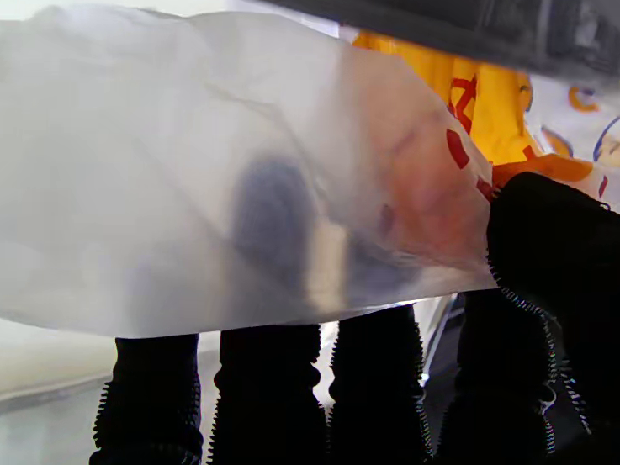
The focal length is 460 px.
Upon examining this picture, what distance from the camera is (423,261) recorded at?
0.334 ft

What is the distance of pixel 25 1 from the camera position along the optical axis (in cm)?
37.4

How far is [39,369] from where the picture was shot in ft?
1.666

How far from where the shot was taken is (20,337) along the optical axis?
47.3cm
